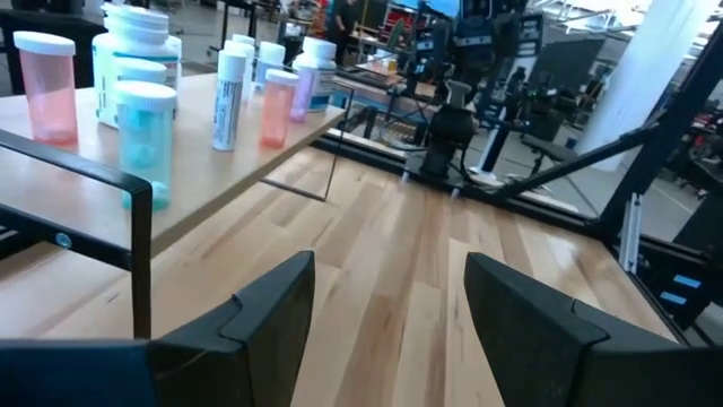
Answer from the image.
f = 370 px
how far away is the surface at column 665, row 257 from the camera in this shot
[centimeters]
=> 70.1 centimeters
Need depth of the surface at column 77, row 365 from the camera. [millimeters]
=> 34 millimeters
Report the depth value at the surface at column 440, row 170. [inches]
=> 29.5 inches
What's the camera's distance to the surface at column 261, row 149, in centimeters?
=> 30.1 centimeters
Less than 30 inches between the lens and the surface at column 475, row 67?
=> yes
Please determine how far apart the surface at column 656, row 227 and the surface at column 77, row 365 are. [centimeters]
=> 377.7 centimeters
